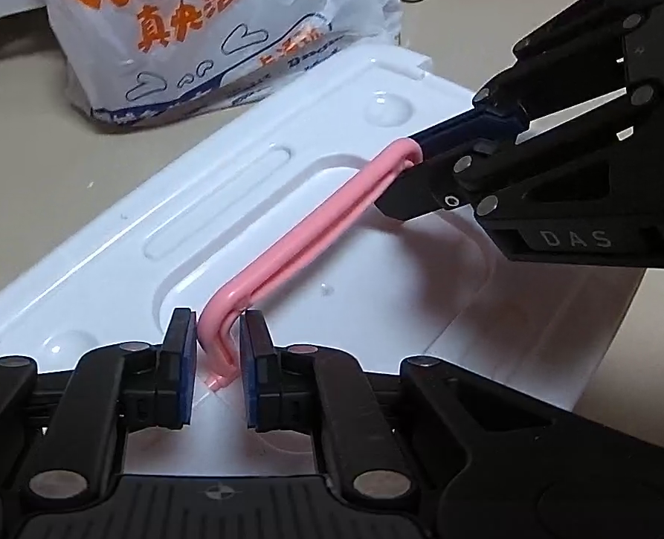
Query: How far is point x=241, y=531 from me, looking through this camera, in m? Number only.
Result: 0.054
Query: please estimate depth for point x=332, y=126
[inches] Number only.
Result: 9.9
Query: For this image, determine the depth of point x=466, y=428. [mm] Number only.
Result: 77
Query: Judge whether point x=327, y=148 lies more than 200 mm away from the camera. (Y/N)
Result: Y.
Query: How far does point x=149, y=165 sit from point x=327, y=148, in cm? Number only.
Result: 31.5
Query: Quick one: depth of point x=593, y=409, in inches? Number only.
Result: 13.3
